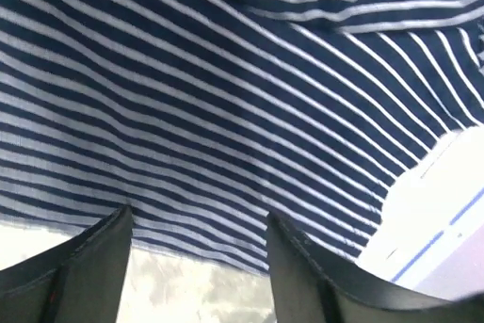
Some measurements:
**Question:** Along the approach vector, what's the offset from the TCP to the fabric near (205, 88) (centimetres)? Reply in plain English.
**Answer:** To be level with the fabric near (205, 88), the gripper must still advance 2.5 cm.

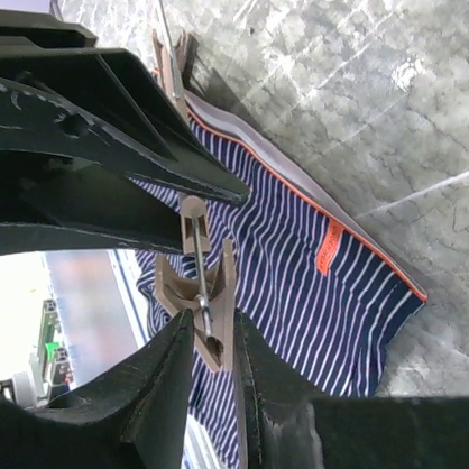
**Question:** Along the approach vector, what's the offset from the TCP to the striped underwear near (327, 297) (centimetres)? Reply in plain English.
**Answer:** To be level with the striped underwear near (327, 297), the gripper must still advance 6.0 cm.

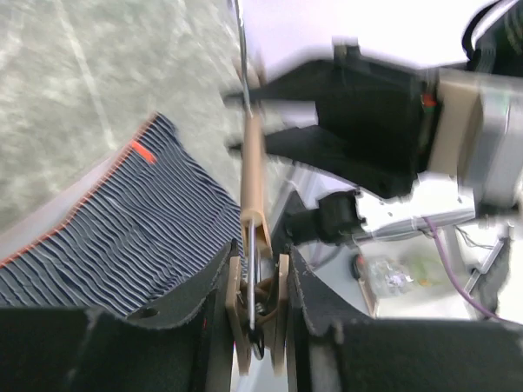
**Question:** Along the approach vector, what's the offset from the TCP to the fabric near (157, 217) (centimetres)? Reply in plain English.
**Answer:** To be level with the fabric near (157, 217), the gripper must still advance 14.9 cm.

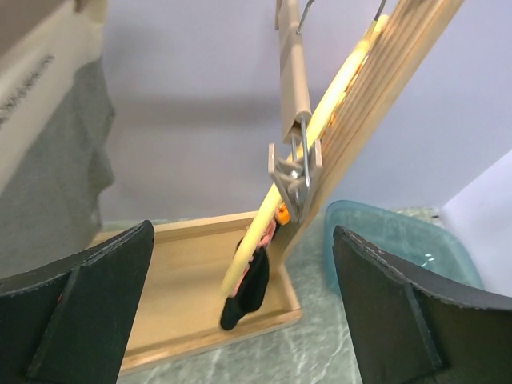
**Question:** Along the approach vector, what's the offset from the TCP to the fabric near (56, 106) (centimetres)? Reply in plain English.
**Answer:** To be level with the fabric near (56, 106), the gripper must still advance 14.3 cm.

